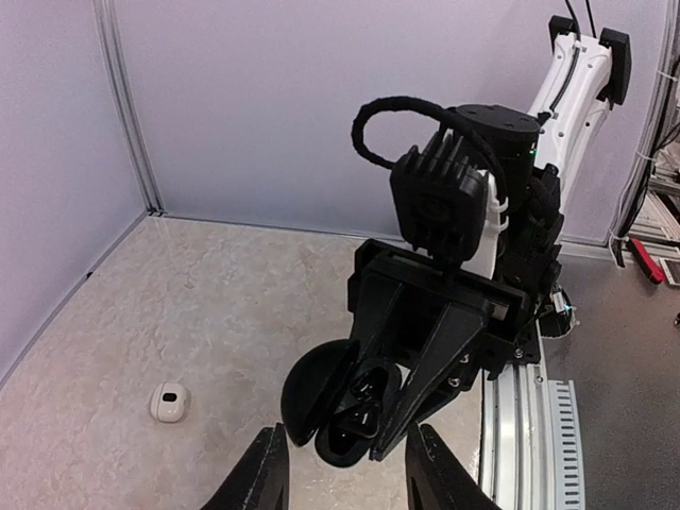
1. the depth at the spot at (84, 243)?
25.3 in
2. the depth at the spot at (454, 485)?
2.5 in
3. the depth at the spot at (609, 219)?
23.7 in
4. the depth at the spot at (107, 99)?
25.0 in
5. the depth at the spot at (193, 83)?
24.9 in
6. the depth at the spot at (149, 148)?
29.5 in
